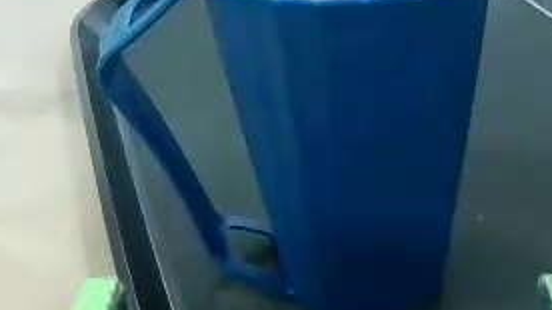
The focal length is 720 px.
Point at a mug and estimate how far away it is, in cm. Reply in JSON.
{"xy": [343, 111], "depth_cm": 17.1}
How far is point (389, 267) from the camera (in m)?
0.211
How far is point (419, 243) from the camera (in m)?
0.209
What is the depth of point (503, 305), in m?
0.226
